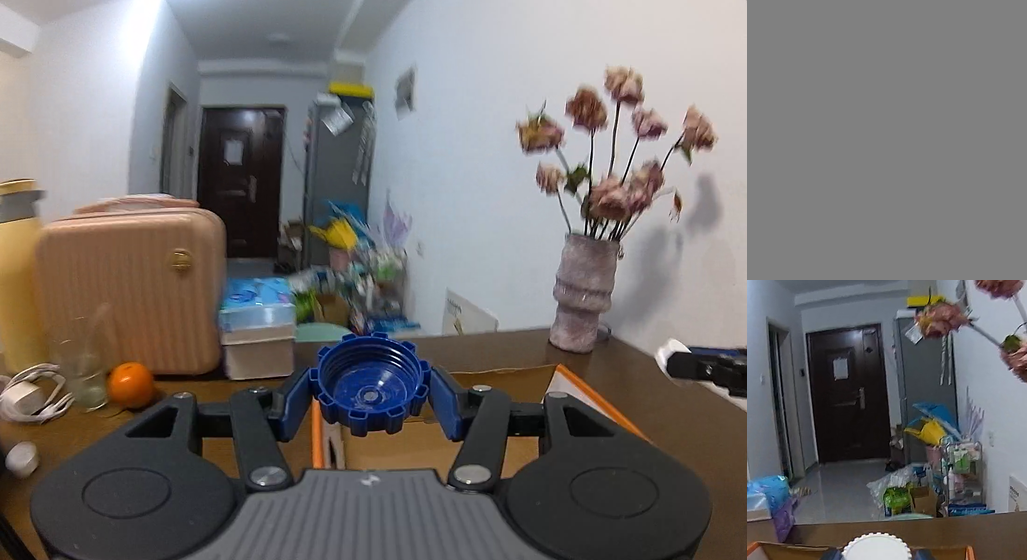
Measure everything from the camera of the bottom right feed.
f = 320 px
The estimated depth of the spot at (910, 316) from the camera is 9.9 ft.
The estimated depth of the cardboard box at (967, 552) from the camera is 1.2 ft.
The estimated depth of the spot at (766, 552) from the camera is 1.4 ft.
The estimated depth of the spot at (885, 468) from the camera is 14.4 ft.
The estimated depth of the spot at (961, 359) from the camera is 8.7 ft.
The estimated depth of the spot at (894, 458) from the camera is 14.4 ft.
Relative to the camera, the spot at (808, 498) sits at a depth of 11.2 ft.
